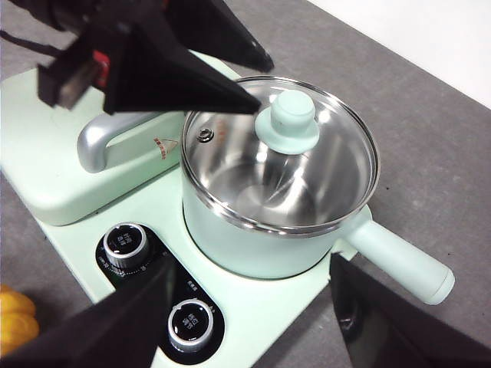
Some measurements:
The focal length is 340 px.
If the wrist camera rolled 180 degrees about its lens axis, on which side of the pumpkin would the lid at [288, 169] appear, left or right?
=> left
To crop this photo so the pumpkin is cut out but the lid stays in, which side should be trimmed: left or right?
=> left
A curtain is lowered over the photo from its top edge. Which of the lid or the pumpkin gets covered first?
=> the lid
